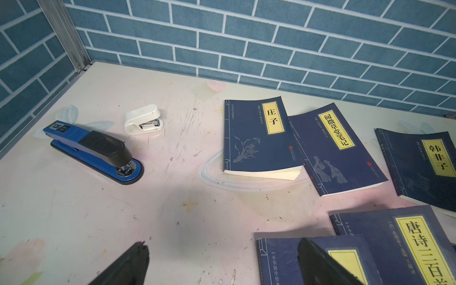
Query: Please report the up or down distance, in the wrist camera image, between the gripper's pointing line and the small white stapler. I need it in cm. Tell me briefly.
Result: Go 0.5 centimetres up.
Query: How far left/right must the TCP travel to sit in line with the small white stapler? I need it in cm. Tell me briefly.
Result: For the small white stapler: 14.1 centimetres left.
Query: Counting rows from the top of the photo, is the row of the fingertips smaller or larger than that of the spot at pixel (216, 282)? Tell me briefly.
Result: The row number is smaller for the fingertips.
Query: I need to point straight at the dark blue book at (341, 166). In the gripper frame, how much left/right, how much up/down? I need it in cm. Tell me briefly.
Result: Move the gripper 22.4 centimetres right and 7.1 centimetres down.
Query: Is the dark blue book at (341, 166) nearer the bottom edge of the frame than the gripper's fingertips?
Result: No.
